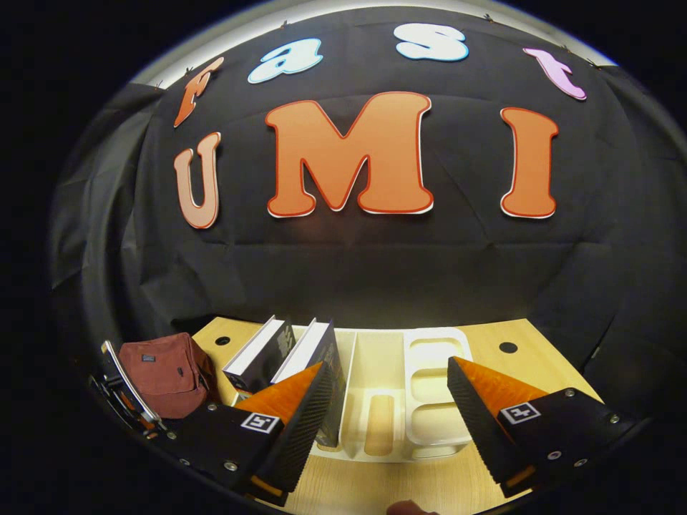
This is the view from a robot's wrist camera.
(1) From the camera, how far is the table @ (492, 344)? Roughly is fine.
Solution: 49 centimetres
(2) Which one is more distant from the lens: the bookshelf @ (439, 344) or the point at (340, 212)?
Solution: The point at (340, 212)
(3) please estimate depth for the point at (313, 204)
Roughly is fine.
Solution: 47 centimetres
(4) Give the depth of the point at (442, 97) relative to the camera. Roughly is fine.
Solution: 33 centimetres
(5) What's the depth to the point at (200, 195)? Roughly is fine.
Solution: 54 centimetres
